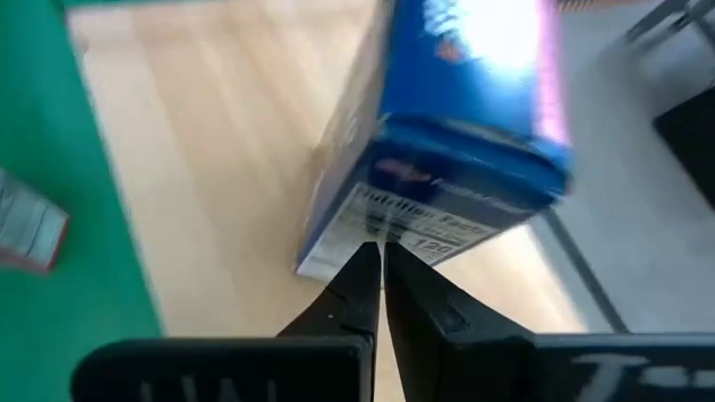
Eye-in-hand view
**How far is the nutrition label at (383, 224) from where the picture was taken?**
roughly 0.096 m

**I'd like to know which is nearer the camera: pixel (449, 223) or pixel (542, 282).**
pixel (449, 223)

**Say how much deeper pixel (44, 242) sits than pixel (147, 143).**
roughly 0.076 m

**I'd like the distance from the camera to pixel (621, 138).**
roughly 1.777 m

**Work out how far the nutrition label at (383, 224) is from pixel (449, 223).**
roughly 0.017 m

